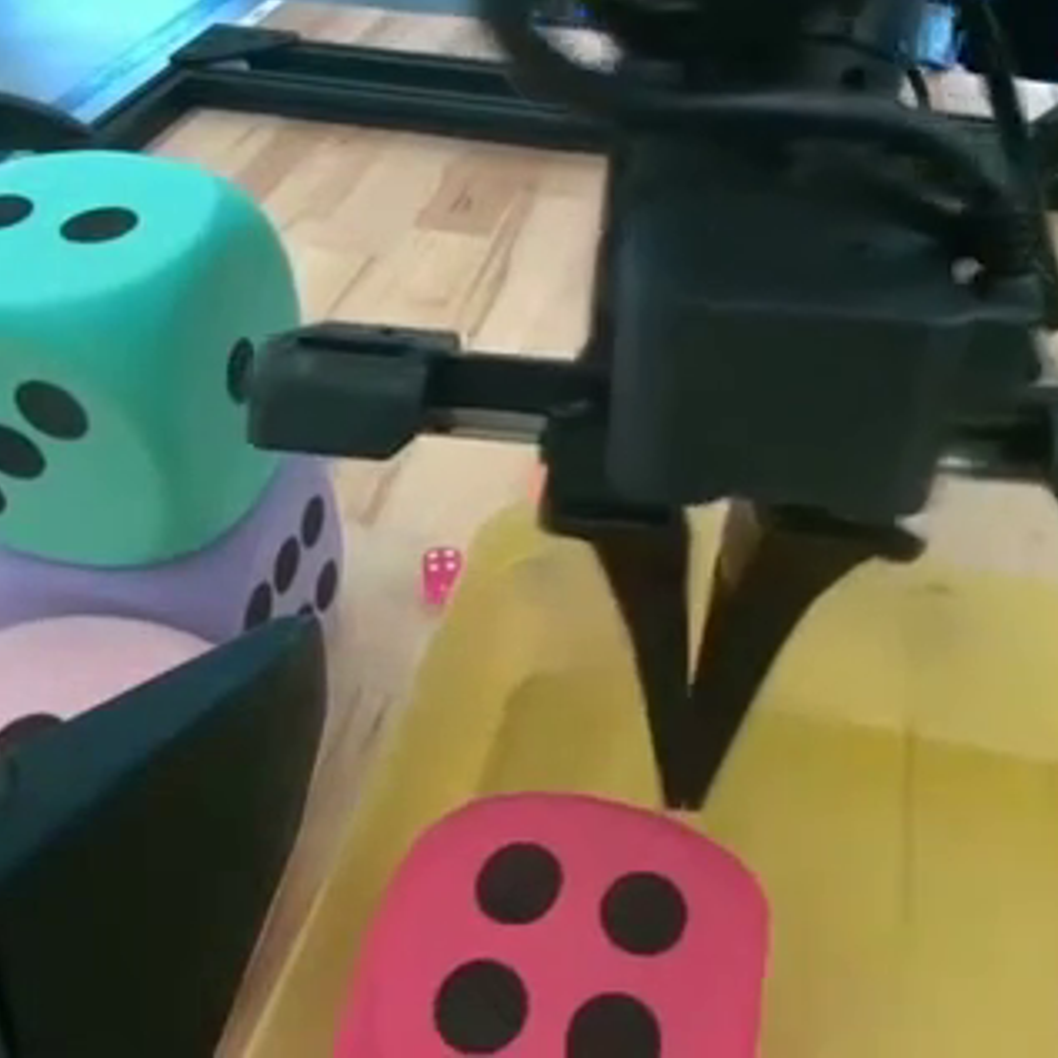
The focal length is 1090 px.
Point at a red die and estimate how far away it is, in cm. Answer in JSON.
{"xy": [562, 926], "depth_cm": 21.6}
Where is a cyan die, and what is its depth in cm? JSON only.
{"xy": [78, 325], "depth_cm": 23.4}
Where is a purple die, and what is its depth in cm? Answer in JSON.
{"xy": [228, 575], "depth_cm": 29.2}
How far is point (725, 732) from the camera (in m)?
0.23
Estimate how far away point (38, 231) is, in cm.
25.4
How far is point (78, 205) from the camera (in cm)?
26.2
